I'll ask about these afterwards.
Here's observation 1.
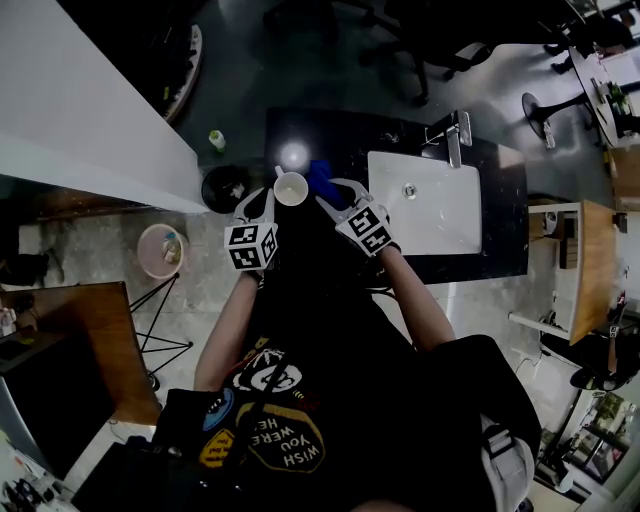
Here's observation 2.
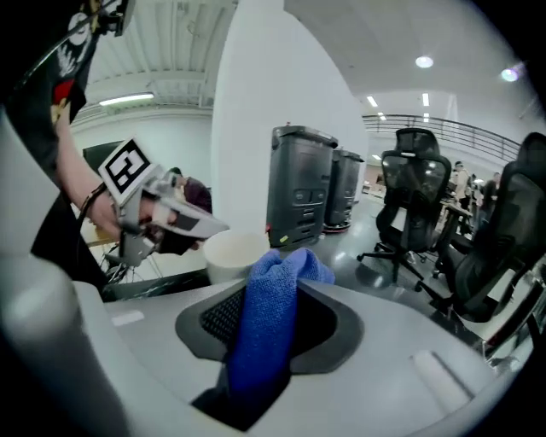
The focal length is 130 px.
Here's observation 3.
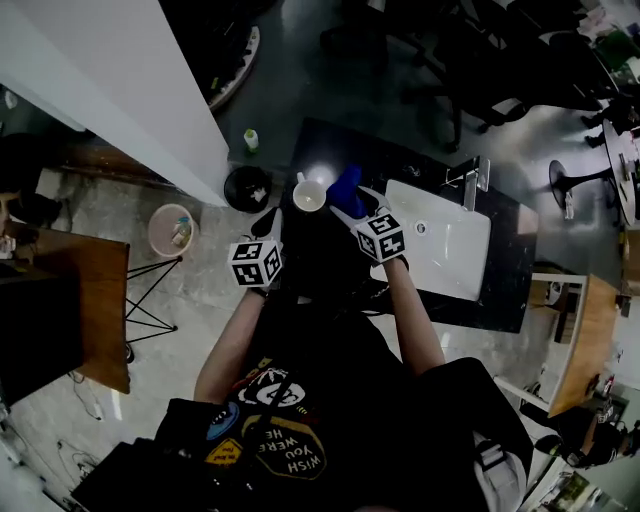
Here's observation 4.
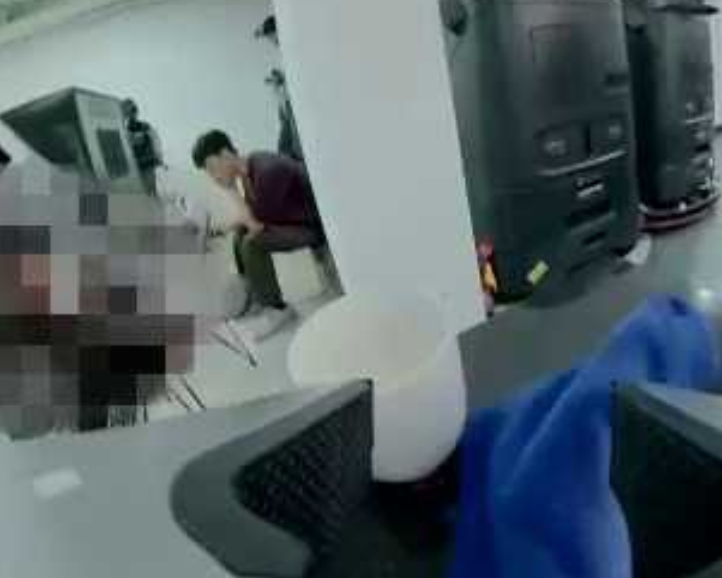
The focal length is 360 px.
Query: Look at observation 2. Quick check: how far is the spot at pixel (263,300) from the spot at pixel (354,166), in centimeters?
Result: 177.7 cm
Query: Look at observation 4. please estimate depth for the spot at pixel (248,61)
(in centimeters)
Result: 329.3 cm
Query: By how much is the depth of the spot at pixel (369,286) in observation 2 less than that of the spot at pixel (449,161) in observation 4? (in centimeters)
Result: 38.7 cm
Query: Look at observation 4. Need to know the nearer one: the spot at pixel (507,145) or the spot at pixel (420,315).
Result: the spot at pixel (420,315)
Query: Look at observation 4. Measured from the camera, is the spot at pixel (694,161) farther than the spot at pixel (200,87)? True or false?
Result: false
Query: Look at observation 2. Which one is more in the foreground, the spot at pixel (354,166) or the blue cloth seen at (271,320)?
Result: the blue cloth seen at (271,320)
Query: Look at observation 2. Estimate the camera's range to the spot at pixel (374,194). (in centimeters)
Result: 447.5 cm
